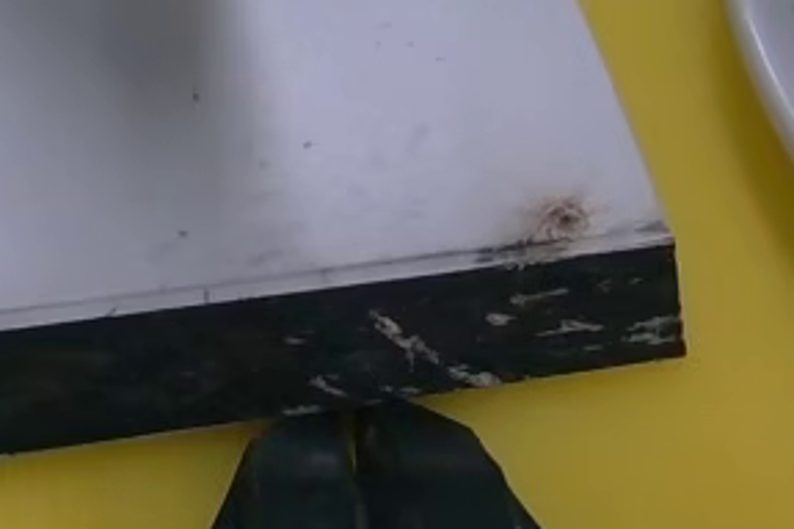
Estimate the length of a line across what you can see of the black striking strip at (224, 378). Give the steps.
Real span ≈ 1.1 cm
Edge pixels: (214, 303), (231, 423)
Span in pixels = √((231 − 214)² + (423 − 303)²) = 121 px
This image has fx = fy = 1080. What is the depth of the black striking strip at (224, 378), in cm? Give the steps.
Distance = focal length × real span ÷ span in pixels = 1080 × 1.1 ÷ 121 = 9.8 cm
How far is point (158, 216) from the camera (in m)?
0.101
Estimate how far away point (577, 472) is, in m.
0.096
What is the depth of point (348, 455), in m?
0.089
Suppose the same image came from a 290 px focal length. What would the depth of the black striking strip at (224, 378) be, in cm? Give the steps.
Distance = focal length × real span ÷ span in pixels = 290 × 1.1 ÷ 121 = 2.6 cm
